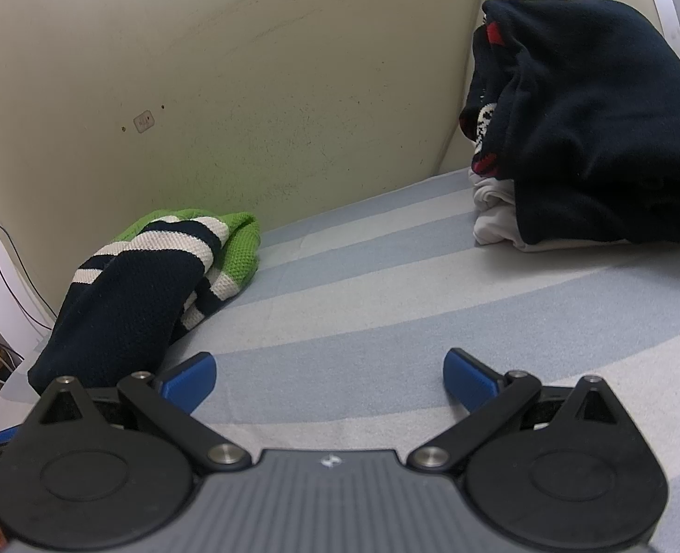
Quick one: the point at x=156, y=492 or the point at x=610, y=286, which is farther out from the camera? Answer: The point at x=610, y=286.
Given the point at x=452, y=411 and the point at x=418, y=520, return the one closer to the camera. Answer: The point at x=418, y=520.
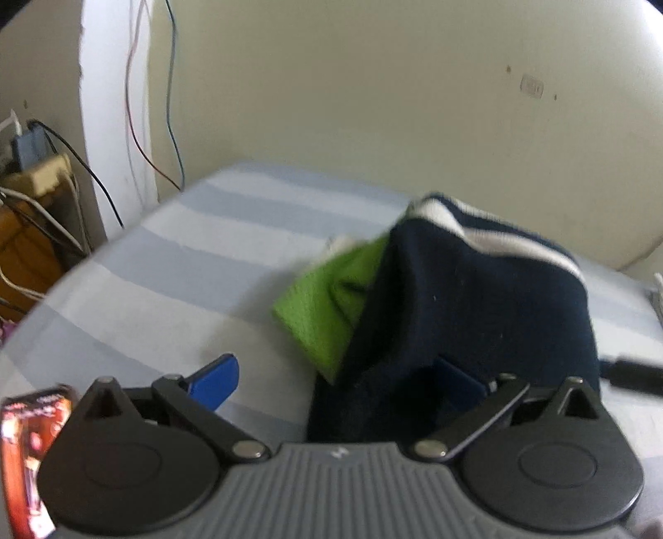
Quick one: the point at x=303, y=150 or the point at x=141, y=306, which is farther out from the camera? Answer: The point at x=303, y=150.
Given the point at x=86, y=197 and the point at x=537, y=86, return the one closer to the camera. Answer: The point at x=537, y=86.
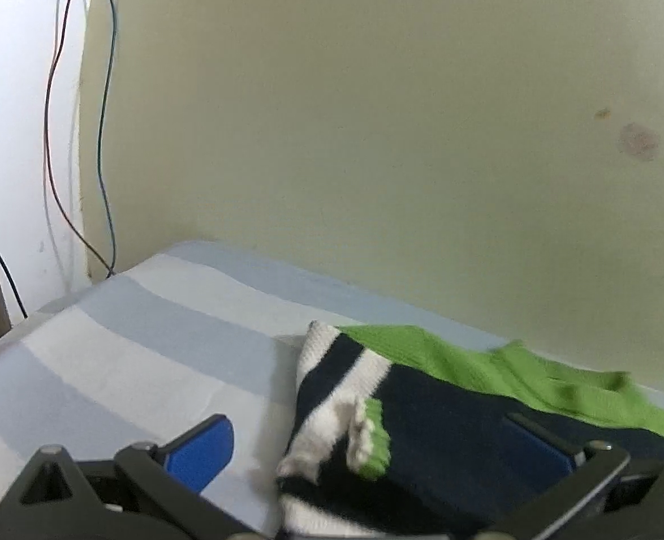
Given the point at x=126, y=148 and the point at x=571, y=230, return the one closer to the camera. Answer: The point at x=571, y=230.
